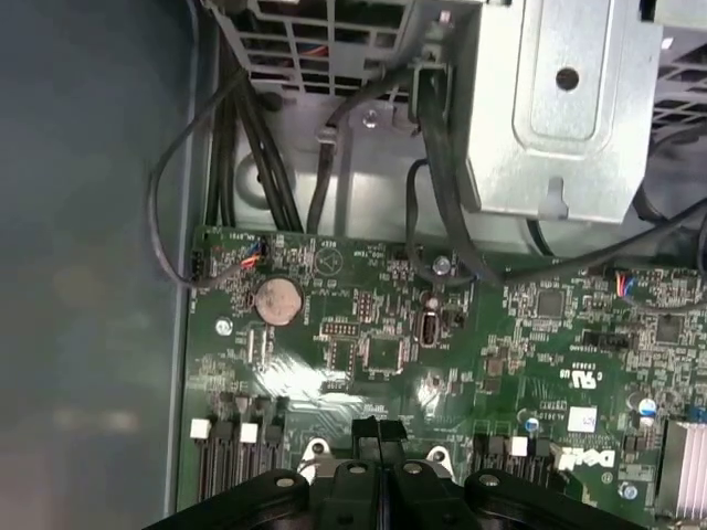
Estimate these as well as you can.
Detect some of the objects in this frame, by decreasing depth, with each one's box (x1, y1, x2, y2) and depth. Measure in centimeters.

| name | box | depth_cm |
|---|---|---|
| black cable | [204, 108, 222, 226] | 20.6 |
| silver metal bracket | [425, 446, 456, 481] | 20.5 |
| silver metal bracket | [317, 126, 338, 147] | 20.5 |
| black cable | [526, 219, 555, 256] | 20.4 |
| silver metal bracket | [297, 437, 333, 484] | 20.0 |
| silver heat sink | [656, 422, 707, 521] | 19.9 |
| green circuit board | [178, 227, 707, 528] | 19.9 |
| black memory slot | [211, 439, 225, 496] | 19.8 |
| black memory slot | [198, 441, 210, 502] | 19.7 |
| black cable | [405, 159, 475, 286] | 19.2 |
| black cable | [306, 67, 411, 234] | 17.7 |
| black cable | [416, 75, 502, 285] | 12.6 |

